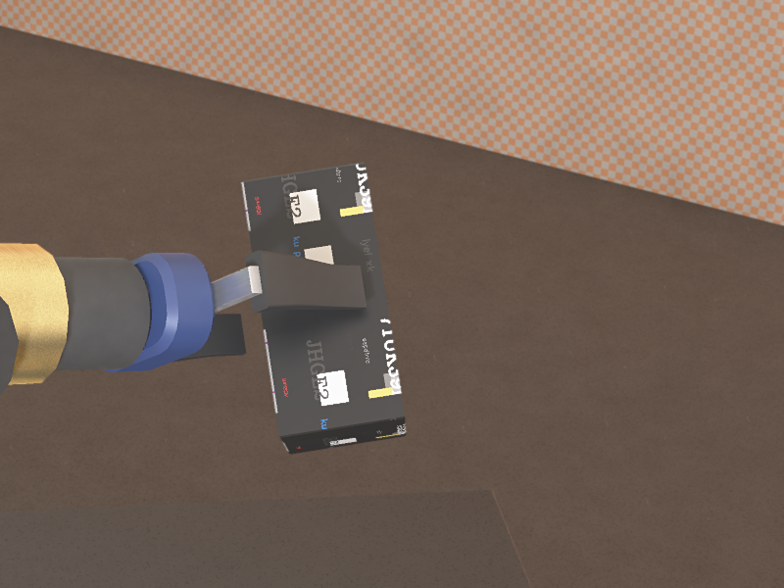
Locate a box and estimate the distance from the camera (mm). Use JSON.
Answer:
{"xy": [327, 347], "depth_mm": 1067}

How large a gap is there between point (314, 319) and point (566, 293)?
88.62 inches

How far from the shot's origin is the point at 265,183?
1082 mm

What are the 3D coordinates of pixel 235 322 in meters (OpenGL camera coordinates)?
(-0.080, -0.015, -1.131)

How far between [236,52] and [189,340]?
2968 mm

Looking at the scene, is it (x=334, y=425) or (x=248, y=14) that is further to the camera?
(x=248, y=14)

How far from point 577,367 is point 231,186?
2.482 feet

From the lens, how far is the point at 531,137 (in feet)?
12.21

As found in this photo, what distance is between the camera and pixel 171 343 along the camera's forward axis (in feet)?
3.31

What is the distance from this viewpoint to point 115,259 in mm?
1020

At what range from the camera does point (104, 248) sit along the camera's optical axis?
3346mm

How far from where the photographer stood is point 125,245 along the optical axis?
11.023ft

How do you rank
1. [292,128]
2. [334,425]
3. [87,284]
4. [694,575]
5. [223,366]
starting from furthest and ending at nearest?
[292,128], [223,366], [694,575], [334,425], [87,284]

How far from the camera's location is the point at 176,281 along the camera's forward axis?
3.303 feet

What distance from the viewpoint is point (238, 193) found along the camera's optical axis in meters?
3.55

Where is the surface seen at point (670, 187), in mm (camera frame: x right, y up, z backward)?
(457, 174, -3635)

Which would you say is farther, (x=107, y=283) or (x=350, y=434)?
(x=350, y=434)

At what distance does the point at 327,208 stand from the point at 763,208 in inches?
101.20
